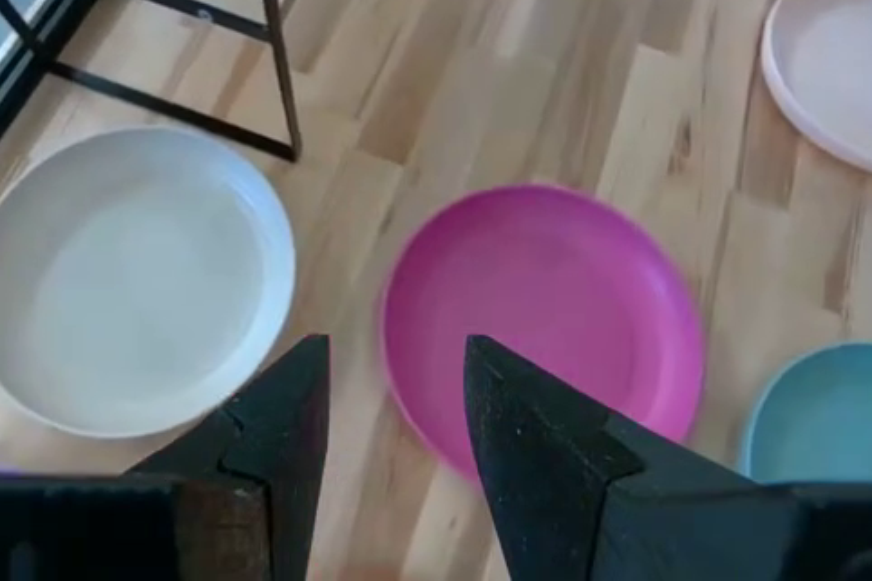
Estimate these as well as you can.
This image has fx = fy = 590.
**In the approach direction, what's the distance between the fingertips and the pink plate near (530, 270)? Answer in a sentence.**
Measured along the approach axis, the fingertips are short of the pink plate near (530, 270) by 26.9 centimetres.

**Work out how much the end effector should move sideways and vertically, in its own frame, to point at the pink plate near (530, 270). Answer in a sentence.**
The alignment correction needed for the pink plate near (530, 270) in the gripper's own frame is 10.9 centimetres to the right and 8.4 centimetres down.

